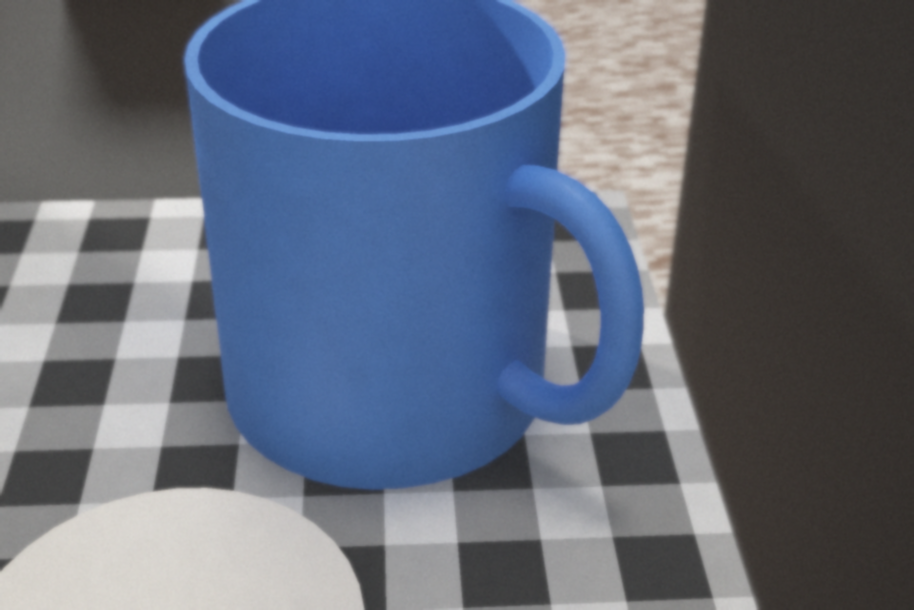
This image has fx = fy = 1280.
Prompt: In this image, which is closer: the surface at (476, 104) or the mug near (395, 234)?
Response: mug near (395, 234)

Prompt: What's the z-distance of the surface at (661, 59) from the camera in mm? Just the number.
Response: 2358

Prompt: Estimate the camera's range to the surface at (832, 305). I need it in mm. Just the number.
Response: 828

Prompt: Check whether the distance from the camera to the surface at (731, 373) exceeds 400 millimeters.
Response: yes

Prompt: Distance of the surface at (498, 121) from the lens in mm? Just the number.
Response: 280

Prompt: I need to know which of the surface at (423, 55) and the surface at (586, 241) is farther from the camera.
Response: surface at (423, 55)

